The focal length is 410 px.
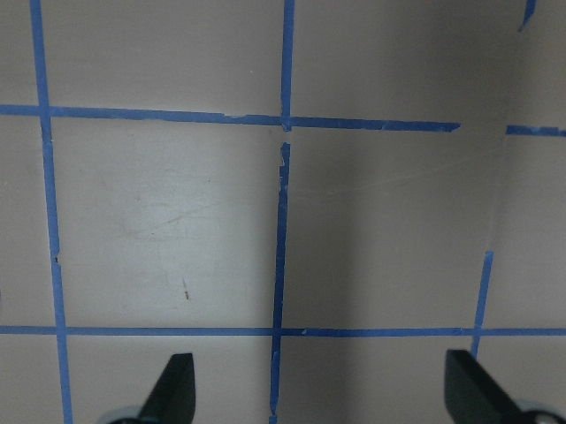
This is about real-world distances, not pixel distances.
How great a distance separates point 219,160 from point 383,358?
0.993ft

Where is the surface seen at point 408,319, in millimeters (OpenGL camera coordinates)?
(145, -125, -484)

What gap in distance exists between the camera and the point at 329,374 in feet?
1.619

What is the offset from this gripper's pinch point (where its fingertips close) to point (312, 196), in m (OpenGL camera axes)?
(0.017, 0.076, -0.282)

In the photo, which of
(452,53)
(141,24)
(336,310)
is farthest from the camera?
(336,310)

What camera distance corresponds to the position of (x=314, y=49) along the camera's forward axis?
0.409 m

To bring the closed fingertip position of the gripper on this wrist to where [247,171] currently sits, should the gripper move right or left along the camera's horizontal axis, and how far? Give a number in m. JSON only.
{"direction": "left", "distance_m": 0.053}

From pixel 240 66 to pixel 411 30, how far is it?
0.175 metres

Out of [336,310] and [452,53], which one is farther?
[336,310]

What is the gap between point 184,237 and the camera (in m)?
0.443

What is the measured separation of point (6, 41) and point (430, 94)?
0.420m

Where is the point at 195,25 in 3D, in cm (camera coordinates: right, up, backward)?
(-8.7, 18.2, -39.6)

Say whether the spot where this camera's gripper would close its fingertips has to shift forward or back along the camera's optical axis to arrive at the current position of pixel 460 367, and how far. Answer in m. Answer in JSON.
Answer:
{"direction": "back", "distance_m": 0.028}

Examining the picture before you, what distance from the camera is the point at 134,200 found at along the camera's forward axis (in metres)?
0.431

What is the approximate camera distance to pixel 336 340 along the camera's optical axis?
1.586 feet

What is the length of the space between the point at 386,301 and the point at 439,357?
10.3 centimetres

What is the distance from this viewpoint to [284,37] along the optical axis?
404 mm

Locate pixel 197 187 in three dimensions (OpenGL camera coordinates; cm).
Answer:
(-9.2, 2.7, -43.2)

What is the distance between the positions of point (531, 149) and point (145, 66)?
41.6 centimetres

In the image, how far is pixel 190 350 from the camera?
47.4 centimetres

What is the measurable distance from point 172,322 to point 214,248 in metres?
0.100

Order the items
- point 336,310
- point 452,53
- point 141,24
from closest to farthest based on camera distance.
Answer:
1. point 141,24
2. point 452,53
3. point 336,310

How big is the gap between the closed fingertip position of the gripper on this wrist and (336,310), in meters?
0.323

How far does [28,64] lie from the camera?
394 mm

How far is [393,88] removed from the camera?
42.3 centimetres

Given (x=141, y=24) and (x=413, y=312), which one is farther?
(x=413, y=312)
